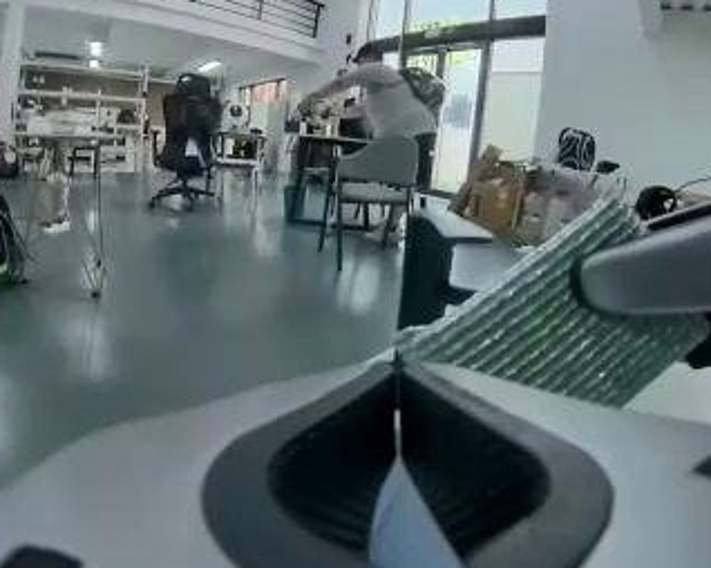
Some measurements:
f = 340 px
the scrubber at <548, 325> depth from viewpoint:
0.127 m
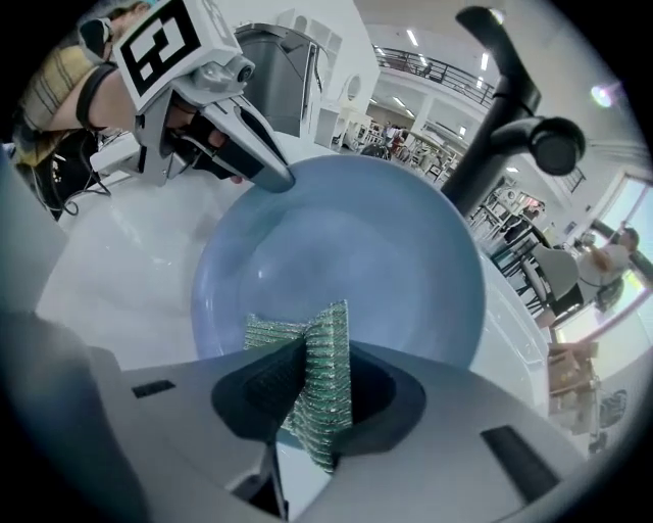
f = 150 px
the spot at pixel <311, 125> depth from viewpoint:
0.943 m
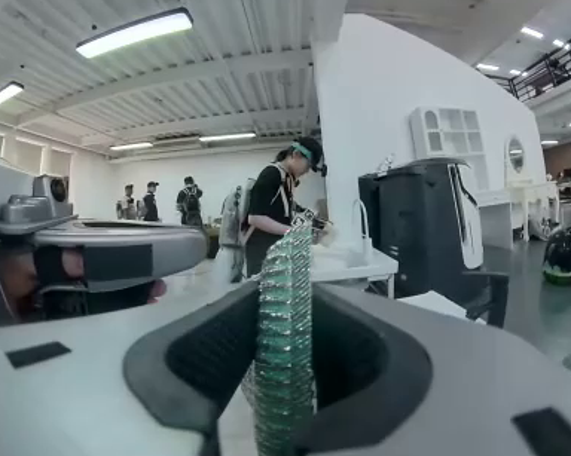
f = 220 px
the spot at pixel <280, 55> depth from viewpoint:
2.043 m
